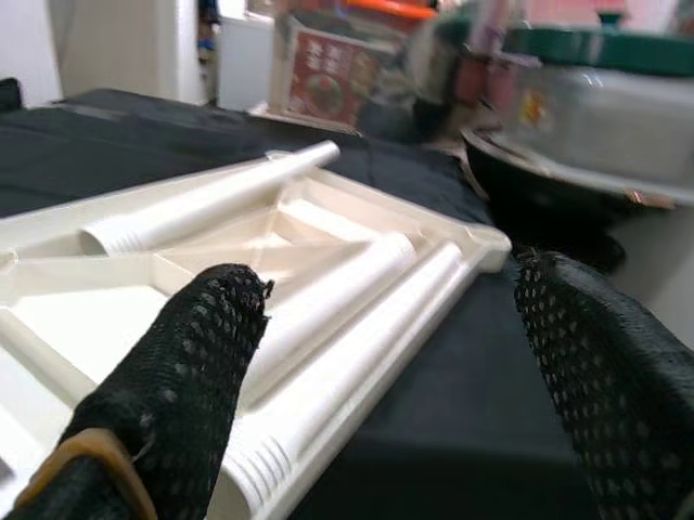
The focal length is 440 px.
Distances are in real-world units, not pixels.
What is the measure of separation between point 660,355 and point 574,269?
0.080 feet

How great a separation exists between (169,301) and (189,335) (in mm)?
12

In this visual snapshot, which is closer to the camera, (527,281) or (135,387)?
(135,387)

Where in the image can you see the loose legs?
(358, 293)

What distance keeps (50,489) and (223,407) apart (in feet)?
0.092

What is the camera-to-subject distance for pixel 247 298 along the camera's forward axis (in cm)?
9.0

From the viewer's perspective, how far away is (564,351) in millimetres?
78

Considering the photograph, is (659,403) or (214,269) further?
(214,269)

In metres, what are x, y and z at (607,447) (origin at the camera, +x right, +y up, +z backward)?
(0.040, -0.030, -0.066)

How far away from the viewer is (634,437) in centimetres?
6.1

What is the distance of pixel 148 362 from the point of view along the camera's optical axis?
6.2 cm

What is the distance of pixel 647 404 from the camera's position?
0.059 metres

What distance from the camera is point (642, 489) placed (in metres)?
0.060

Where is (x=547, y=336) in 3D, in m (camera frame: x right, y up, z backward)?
(0.039, -0.016, -0.085)

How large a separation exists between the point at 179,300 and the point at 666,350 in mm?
76

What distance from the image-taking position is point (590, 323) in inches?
2.80

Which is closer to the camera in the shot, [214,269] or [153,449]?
[153,449]

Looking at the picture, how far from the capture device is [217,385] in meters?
0.073
